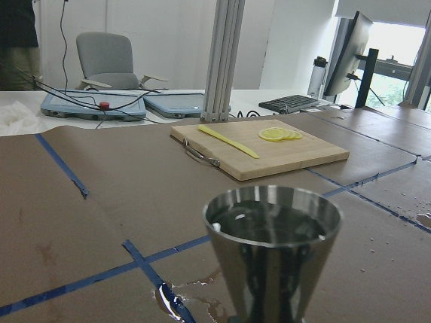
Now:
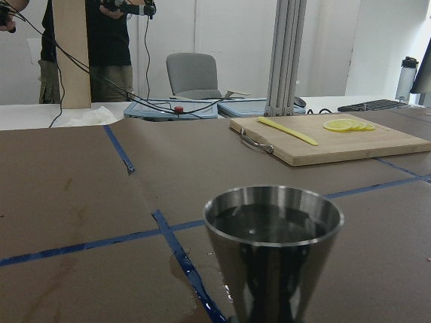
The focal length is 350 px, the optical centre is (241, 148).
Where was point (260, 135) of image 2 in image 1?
[204, 147]
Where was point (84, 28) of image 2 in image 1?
out of view
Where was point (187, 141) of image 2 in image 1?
[132, 153]
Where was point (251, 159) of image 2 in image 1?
[200, 174]
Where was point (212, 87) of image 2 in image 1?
[127, 71]
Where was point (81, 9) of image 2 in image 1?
out of view
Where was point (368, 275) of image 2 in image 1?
[322, 290]
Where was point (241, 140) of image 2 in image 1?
[185, 151]
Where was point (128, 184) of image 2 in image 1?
[87, 210]
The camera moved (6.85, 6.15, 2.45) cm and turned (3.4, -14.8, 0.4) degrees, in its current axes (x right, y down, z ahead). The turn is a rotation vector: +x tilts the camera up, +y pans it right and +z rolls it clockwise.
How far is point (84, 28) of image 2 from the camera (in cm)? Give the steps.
Match in image 1: out of view, so can't triangulate
Depth ≈ 114.5 cm
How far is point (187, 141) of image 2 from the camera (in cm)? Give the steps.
Match in image 1: (132, 153)
Lens distortion: small
Corrected for the turn = (132, 153) rotated by (-3.4, 14.8, -0.4) degrees = (226, 174)
Disparity in x = 226 − 187 = 39 px
Pixels from centre = 226 − 241 = -15 px
Depth = (focal length × move right − pixels from centre × move ahead) ÷ disparity = (350 × 6.85 − (-15) × 2.45) ÷ 39 = (2397.5 − (-36.75)) ÷ 39 = 2434.25 ÷ 39 = 62.4 cm
